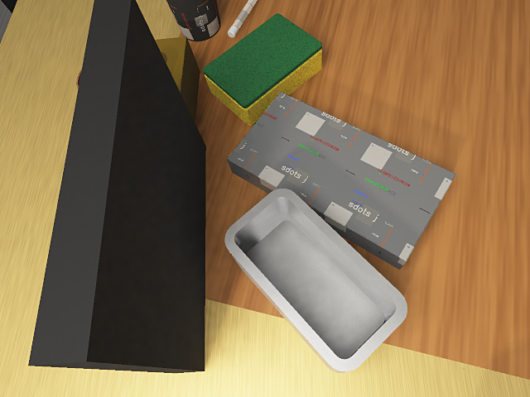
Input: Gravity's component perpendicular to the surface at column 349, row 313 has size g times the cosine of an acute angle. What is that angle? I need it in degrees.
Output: 0 deg.
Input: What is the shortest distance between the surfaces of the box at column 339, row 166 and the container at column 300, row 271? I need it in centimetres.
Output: 0.6cm.
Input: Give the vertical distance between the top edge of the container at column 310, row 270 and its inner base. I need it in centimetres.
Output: 4.7cm.
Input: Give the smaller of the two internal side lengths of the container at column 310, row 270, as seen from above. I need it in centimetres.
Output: 5.0cm.
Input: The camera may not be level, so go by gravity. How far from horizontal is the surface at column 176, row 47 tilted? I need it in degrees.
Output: 0 deg.
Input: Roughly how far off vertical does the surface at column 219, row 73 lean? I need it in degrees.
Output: 90 deg.
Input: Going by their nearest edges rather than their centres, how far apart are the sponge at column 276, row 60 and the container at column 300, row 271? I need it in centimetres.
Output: 10.0cm.
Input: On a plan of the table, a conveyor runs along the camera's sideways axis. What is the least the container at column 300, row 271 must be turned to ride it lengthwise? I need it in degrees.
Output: 49 deg.
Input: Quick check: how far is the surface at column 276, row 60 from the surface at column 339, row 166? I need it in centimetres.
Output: 12.4cm.
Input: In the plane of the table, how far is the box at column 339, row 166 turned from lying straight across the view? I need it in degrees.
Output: 35 deg.
